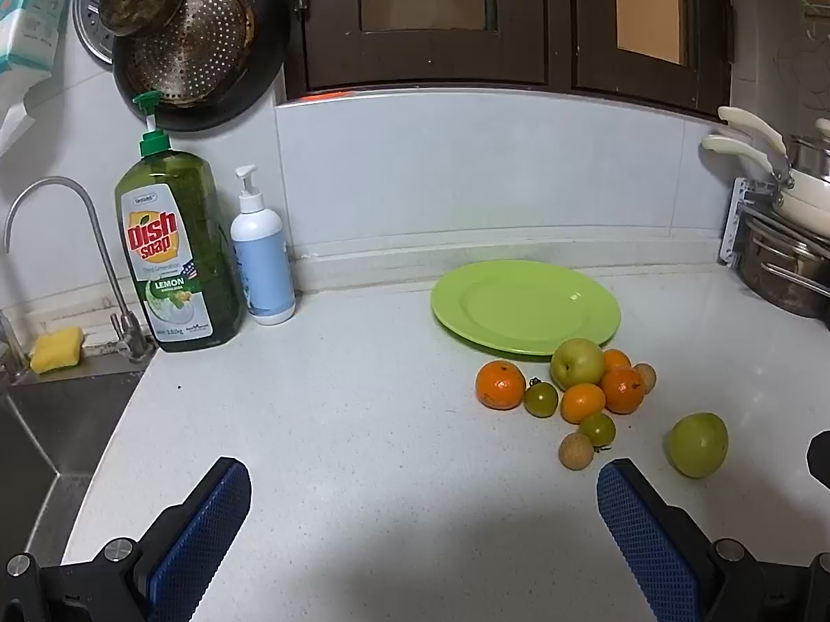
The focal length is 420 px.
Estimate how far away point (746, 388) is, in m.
0.346
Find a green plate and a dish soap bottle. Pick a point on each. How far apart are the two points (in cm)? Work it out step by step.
Green plate: at (521, 307), depth ≈ 47.9 cm
Dish soap bottle: at (168, 209), depth ≈ 34.2 cm
Gap in the image plane ≈ 37.5 cm
Depth gap = 47.9 − 34.2 = 13.7 cm
Total distance = √(gap in the image plane² + depth gap²) = √(37.5² + 13.7²) = 39.9 cm
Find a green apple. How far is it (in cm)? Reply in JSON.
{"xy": [578, 360], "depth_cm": 33.7}
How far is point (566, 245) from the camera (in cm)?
56.4
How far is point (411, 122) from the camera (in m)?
0.457
